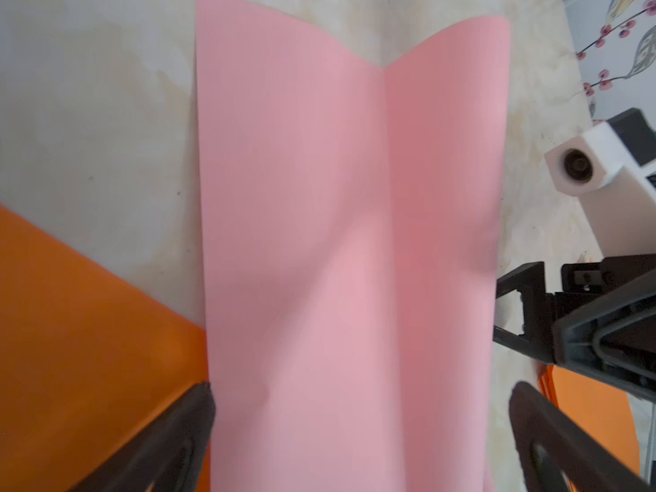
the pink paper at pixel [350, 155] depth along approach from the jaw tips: 9.1 cm.
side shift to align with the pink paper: Left: 0.6 cm.
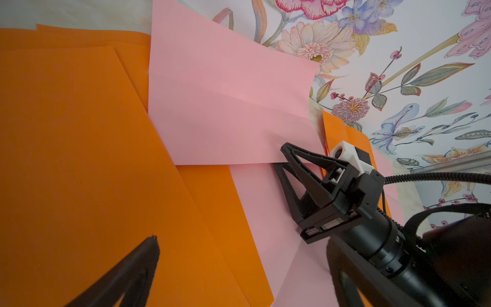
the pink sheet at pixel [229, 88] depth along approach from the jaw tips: 19.7 cm.
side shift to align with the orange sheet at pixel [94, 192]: Left: 11.4 cm.
